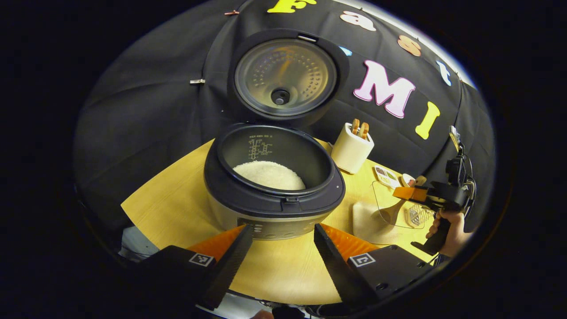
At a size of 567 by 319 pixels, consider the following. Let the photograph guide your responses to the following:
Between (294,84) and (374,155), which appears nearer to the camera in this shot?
(294,84)

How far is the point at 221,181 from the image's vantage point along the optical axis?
0.539ft

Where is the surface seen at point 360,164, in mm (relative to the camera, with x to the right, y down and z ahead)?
(304, 9, 501)

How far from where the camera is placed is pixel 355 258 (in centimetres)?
6.2

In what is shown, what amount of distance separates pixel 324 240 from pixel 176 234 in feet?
0.90

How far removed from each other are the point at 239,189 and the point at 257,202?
0.095 feet

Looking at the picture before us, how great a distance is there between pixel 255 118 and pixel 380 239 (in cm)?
46.9

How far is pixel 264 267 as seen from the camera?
187mm

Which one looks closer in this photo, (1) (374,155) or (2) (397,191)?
(2) (397,191)

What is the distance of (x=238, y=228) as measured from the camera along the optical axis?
12.6 cm

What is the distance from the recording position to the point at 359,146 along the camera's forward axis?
454 millimetres

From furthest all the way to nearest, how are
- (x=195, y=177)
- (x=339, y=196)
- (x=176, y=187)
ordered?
1. (x=195, y=177)
2. (x=176, y=187)
3. (x=339, y=196)

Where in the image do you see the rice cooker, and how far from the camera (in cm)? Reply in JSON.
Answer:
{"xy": [274, 195], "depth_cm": 16.6}

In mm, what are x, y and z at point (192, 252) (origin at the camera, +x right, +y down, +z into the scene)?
(-66, 74, 65)

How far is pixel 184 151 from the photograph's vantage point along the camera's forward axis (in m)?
0.78

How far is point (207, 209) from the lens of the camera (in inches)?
10.45

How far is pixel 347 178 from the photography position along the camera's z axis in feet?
1.64

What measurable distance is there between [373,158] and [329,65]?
75.1cm
